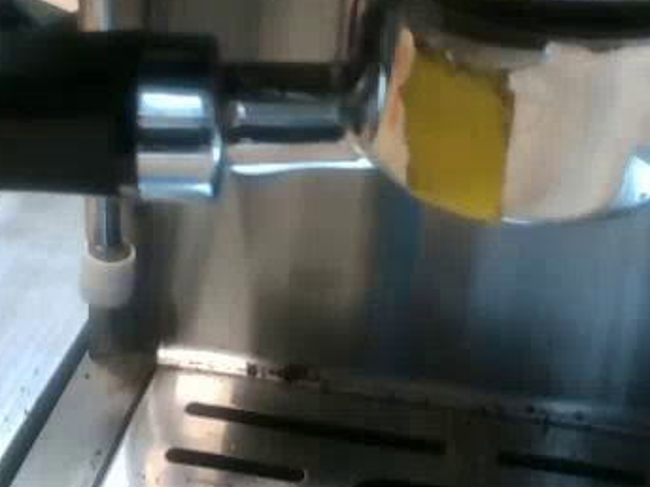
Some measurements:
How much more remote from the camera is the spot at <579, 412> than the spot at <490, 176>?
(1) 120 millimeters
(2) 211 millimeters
1
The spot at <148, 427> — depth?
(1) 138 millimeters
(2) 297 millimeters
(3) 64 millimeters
2
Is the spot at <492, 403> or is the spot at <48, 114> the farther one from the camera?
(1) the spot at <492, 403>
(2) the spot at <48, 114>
1
